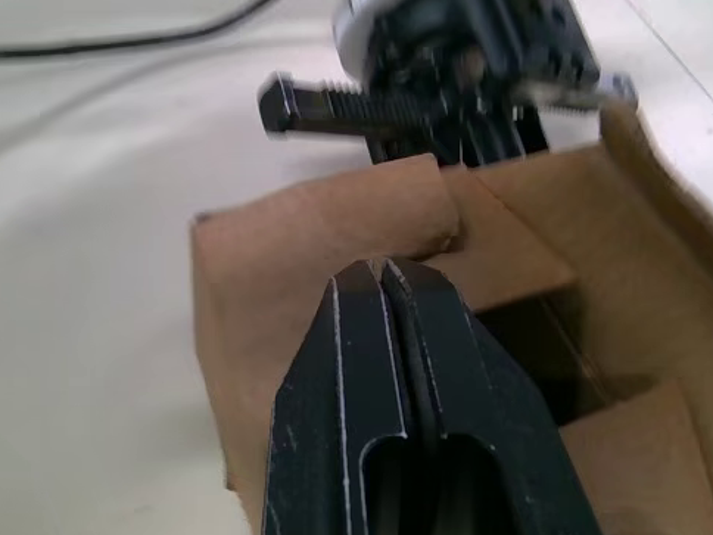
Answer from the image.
Ranking the spot at pixel (40,143) and the spot at pixel (458,307) by distance from the camera, which comes out farther? The spot at pixel (40,143).
The spot at pixel (606,286) and the spot at pixel (92,201): which of them is farther from the lens? The spot at pixel (92,201).
How much distance separates the camera from the spot at pixel (483,240)? 11.8 cm.
